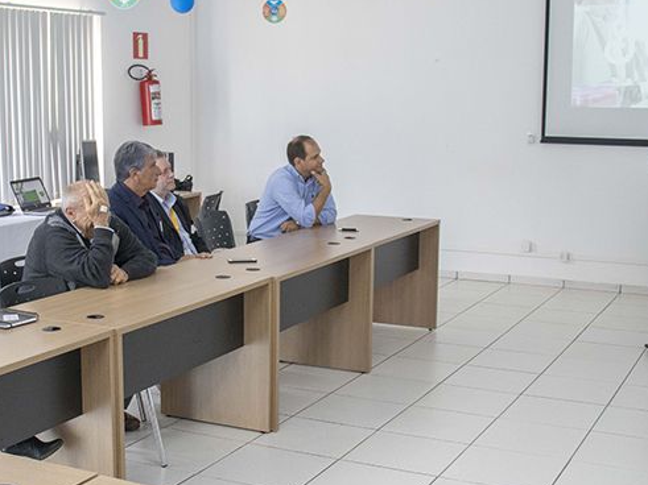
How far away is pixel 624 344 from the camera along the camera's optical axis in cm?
694

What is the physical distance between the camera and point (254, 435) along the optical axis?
5029 millimetres

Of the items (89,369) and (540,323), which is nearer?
(89,369)

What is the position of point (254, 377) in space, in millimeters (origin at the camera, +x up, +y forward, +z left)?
(-652, 5077, 337)

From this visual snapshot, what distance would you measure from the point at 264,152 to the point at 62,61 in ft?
7.54

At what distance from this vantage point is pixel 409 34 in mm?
9119

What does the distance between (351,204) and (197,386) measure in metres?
4.55

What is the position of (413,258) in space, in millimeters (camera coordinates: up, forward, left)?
(-110, 7068, -590)

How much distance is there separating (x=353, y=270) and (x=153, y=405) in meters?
1.66

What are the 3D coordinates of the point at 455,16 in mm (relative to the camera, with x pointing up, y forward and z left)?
(1872, 8937, -1086)

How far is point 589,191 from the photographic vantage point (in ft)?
28.6

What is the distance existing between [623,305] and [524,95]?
74.8 inches

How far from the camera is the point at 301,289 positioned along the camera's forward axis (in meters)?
5.63

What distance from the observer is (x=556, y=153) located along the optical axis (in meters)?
8.78

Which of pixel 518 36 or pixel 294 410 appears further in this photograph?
pixel 518 36

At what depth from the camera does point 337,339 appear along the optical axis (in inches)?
243

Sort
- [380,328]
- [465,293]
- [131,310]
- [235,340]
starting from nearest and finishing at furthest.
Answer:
[131,310] < [235,340] < [380,328] < [465,293]

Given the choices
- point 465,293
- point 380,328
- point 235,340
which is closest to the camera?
point 235,340

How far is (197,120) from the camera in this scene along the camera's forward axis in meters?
10.1

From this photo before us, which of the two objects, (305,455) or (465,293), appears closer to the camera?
(305,455)

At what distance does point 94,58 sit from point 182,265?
12.6 feet

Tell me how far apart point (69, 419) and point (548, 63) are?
19.2 feet

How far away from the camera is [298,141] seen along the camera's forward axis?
21.5 ft
